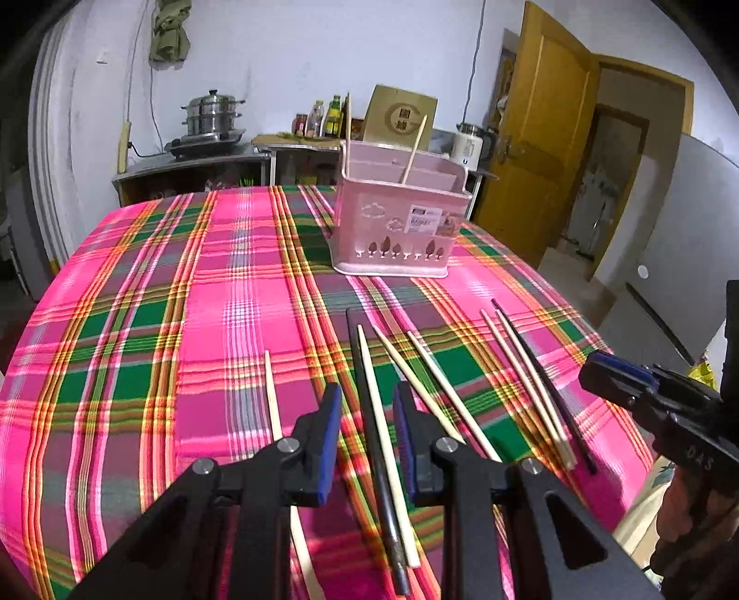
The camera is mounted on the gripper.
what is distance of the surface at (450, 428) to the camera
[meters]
0.186
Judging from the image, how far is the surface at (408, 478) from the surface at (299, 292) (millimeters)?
233
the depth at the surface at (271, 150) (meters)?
0.959
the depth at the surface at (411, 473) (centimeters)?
7.0
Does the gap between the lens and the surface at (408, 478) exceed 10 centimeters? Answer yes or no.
No
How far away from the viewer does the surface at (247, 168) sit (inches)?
39.6
